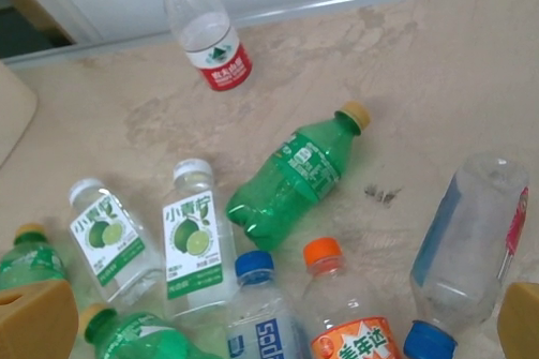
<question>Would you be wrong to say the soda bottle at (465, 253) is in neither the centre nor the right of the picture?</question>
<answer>yes</answer>
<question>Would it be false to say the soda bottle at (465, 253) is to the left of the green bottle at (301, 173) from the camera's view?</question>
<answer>yes</answer>
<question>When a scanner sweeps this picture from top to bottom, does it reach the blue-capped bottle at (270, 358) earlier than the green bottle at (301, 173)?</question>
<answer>no</answer>
